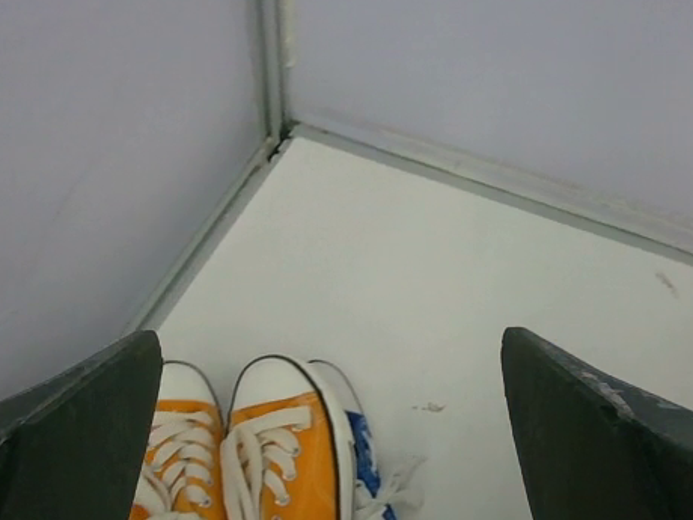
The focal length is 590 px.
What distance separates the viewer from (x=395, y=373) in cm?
54.3

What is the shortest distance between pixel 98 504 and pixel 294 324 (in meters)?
0.461

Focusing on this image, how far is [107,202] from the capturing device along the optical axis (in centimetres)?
51.2

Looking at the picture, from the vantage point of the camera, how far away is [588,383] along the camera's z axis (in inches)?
4.09

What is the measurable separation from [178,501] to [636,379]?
1.387ft

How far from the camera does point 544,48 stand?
0.566 metres

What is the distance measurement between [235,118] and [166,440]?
15.86 inches

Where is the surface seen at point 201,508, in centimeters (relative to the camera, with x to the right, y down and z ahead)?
(-8.8, 15.0, 35.0)

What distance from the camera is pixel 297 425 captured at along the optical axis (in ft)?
1.272

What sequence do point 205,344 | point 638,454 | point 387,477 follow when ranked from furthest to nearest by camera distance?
point 205,344 > point 387,477 > point 638,454

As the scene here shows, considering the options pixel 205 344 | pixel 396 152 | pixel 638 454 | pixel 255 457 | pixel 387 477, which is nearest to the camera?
pixel 638 454

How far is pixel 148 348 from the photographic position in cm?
13.7

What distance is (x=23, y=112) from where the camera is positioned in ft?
1.296

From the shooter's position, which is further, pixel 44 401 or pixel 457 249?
pixel 457 249

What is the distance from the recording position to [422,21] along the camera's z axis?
1.958ft

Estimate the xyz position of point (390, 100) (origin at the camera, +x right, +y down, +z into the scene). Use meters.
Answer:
(0.051, -0.185, 0.684)

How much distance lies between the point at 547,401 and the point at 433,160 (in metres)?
0.613

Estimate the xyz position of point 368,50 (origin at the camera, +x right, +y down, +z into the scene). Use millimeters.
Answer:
(24, -230, 646)

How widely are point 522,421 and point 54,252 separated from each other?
1.439 ft

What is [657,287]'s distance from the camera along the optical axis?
2.018ft

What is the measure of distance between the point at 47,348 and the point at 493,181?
50.0 cm

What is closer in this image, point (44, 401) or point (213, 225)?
point (44, 401)

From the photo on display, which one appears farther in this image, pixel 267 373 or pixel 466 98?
pixel 466 98
